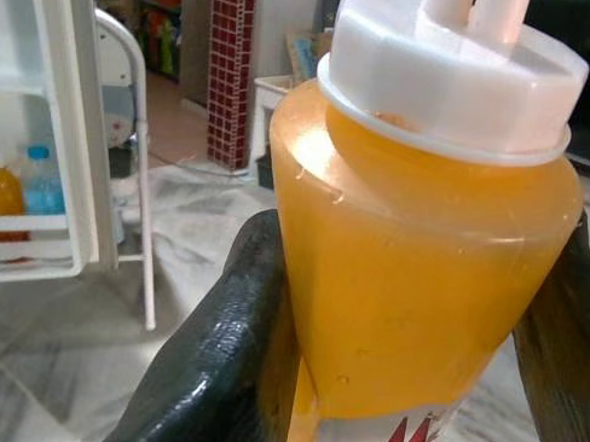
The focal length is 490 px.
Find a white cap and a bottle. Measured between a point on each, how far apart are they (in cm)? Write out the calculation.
White cap: at (481, 89), depth ~ 5.6 cm
Bottle: at (427, 184), depth ~ 6.0 cm
Offset in the image plane ~ 1.2 cm
Depth offset = 6.0 - 5.6 = 0.4 cm
Distance = sqrt(offset in the image plane**2 + depth offset**2) = sqrt(1.2**2 + 0.4**2) = 1.3 cm
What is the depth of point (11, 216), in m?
0.824
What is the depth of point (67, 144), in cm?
79.2
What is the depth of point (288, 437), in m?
0.081
